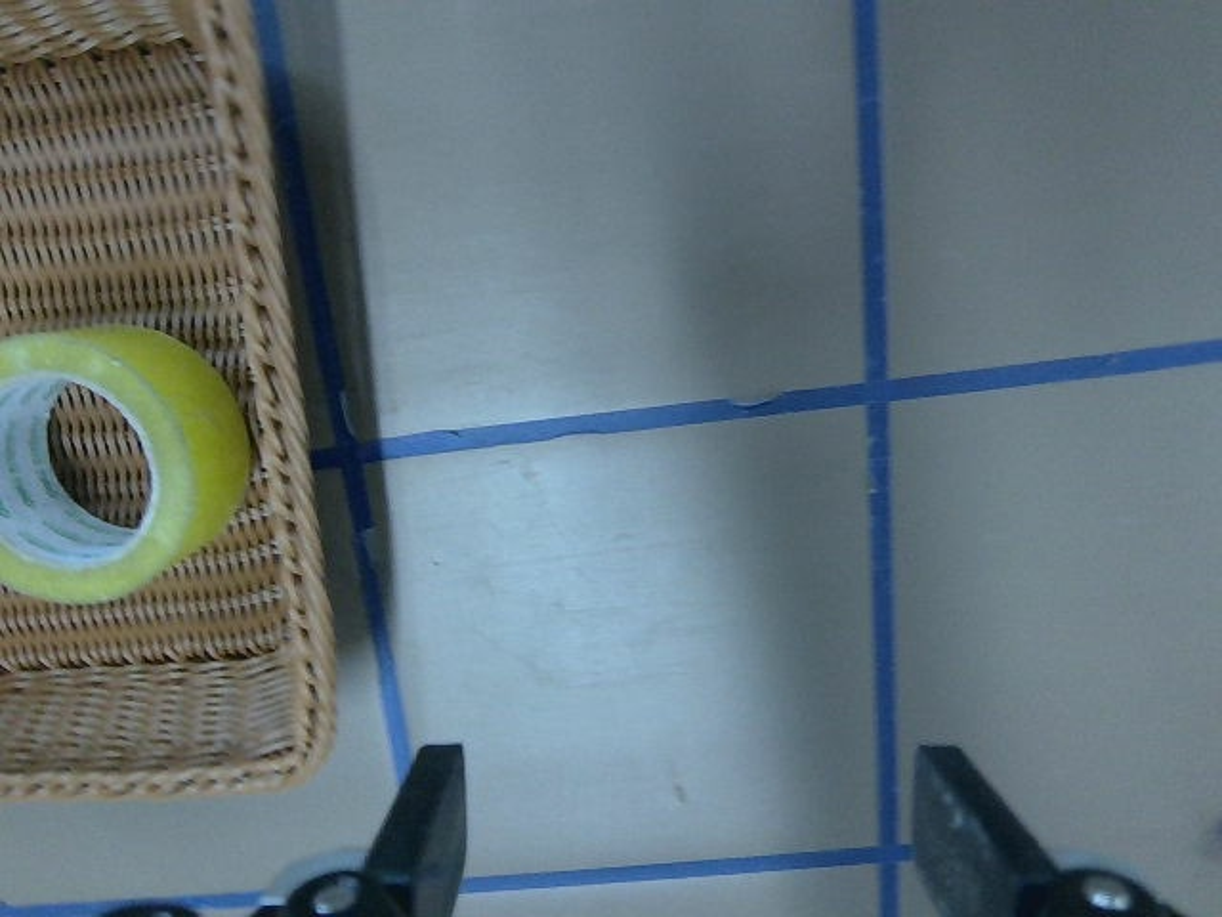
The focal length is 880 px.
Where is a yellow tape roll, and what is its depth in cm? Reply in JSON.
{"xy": [62, 554], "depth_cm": 38.0}
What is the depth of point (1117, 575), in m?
0.419
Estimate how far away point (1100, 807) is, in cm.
44.6
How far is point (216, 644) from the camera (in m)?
0.427
